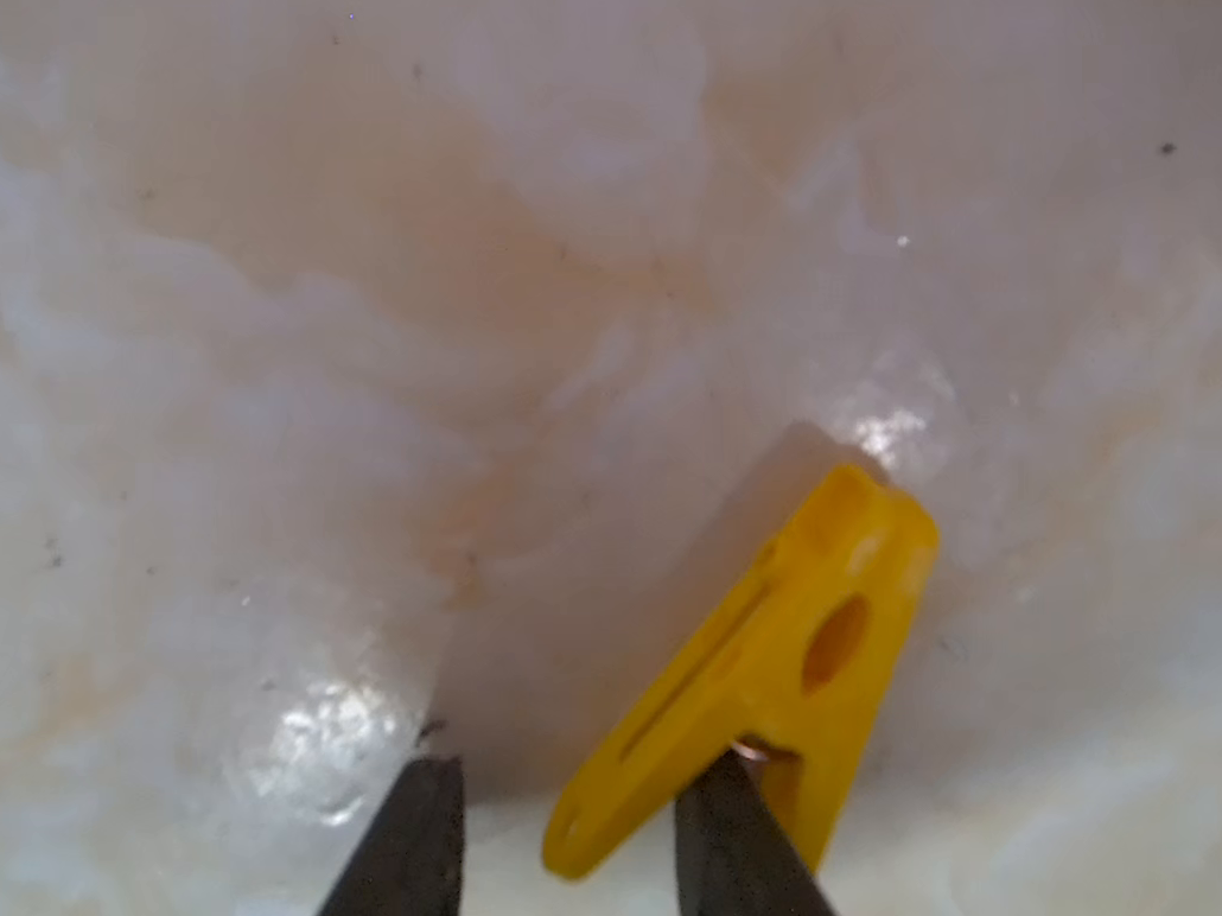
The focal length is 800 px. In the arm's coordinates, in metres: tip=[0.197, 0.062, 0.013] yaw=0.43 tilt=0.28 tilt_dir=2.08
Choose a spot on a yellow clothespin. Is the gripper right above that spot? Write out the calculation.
Yellow clothespin: at (778, 681)
Where the gripper would land: (594, 829)
Offset right in the picture ≈ 0.020 m
Offset up in the picture ≈ 0.019 m
Picture right, in the arm's axes = (cos(yaw), sin(yaw)) = (cos(0.43), sin(0.43)) = (0.909, 0.417)
Picture up, in the arm's axes = (-sin(yaw), cos(yaw)) = (-0.417, 0.909)
Move = offset right × picture right + offset up × picture up = 0.020 × (0.909, 0.417) + 0.019 × (-0.417, 0.909) = (0.010, 0.026) m
New position = tip + move = (0.197, 0.062) + (0.010, 0.026) = (0.207, 0.088) m
Length of the move = √(0.010² + 0.026²) = 0.028 m
Lined up (within 0.02 m)? 0.028 ≥ 0.02, so no
